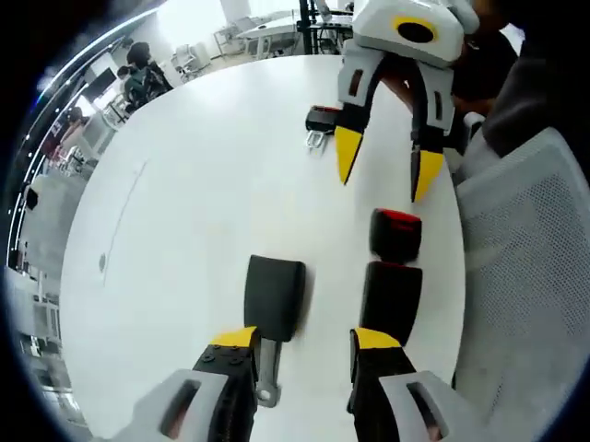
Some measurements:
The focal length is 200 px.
Estimate, in the real 3D scene, the distance from the surface at x=336, y=192 to the surface at x=436, y=166. 0.115 m
Which of these is closer to the viewer: the surface at x=368, y=283 or the surface at x=463, y=200? The surface at x=368, y=283
what's the real distance the surface at x=187, y=319 to the surface at x=368, y=283 0.202 m
Depth reading at the surface at x=336, y=192? 0.216 m
So how far away from us is the surface at x=421, y=157 in this picture? 0.128 m
Which is further off, the surface at x=436, y=166 or the surface at x=410, y=228? The surface at x=410, y=228
From this vantage point, how far off is the surface at x=187, y=319? 0.183 m
Tell me how far it is between the surface at x=410, y=228 and the surface at x=421, y=157. 0.067 m
